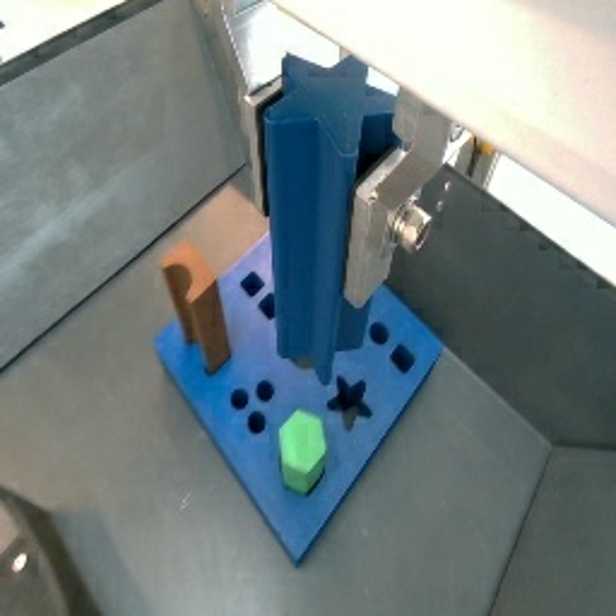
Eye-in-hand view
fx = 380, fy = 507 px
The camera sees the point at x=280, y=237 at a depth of 13.5 cm.
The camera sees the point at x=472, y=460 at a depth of 41.3 cm.
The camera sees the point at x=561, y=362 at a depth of 38.1 cm.
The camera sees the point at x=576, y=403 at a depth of 38.7 cm.
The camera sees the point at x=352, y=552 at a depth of 37.2 cm.
